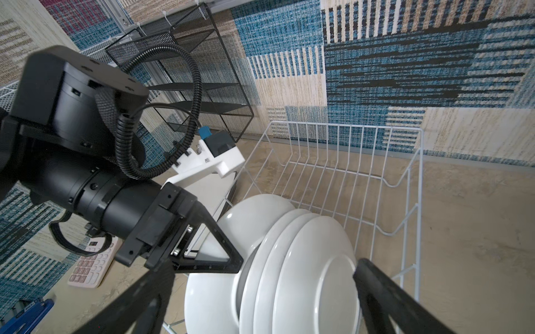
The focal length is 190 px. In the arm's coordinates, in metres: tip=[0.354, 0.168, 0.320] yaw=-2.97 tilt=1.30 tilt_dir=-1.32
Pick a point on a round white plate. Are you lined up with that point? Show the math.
Round white plate: pixel (316, 298)
Spot straight below the gripper: (304, 325)
Offset right in the picture ≈ 0.017 m
Offset up in the picture ≈ 0.020 m
Picture right, in the arm's axes = (cos(yaw), sin(yaw)) = (cos(-2.97), sin(-2.97)) = (-0.985, -0.171)
Picture up, in the arm's axes = (-sin(yaw), cos(yaw)) = (0.171, -0.985)
Move = offset right × picture right + offset up × picture up = 0.017 × (-0.985, -0.171) + 0.020 × (0.171, -0.985) = (-0.013, -0.023) m
Target = tip + move = (0.354, 0.168) + (-0.013, -0.023) = (0.341, 0.145) m
Length of the move = √((-0.013)² + (-0.023)²) = 0.026 m
Lined up (within 0.02 m)? 0.026 ≥ 0.02, so no
